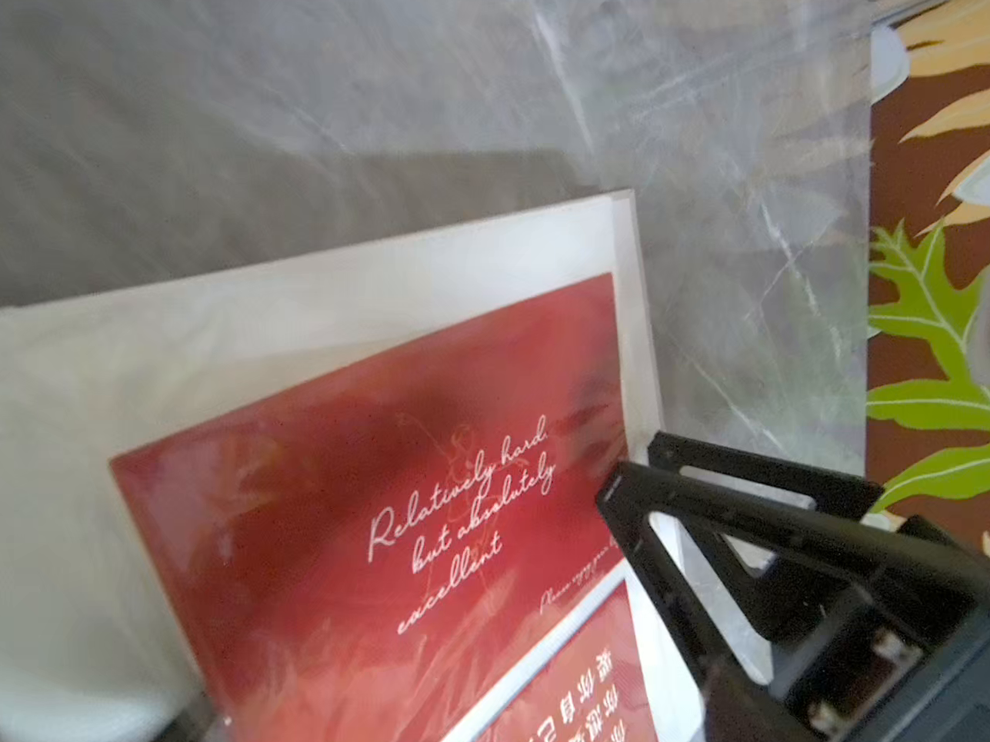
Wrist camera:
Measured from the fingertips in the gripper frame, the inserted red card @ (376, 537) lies 2.3 cm to the left, 1.0 cm up and 3.2 cm forward.
